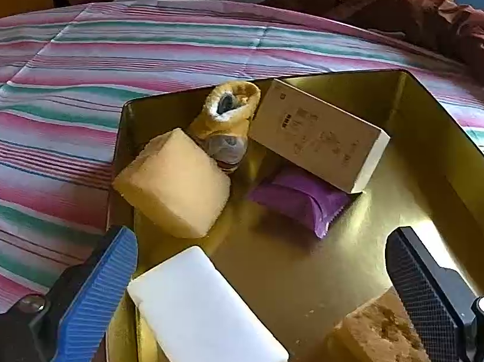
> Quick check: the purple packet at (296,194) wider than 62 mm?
No
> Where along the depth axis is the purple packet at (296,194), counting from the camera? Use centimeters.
25.5 cm
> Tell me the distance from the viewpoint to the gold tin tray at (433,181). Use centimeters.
29.9 cm
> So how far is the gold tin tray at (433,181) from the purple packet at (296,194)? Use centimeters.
13.8 cm
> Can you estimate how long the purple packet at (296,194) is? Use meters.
0.057 m
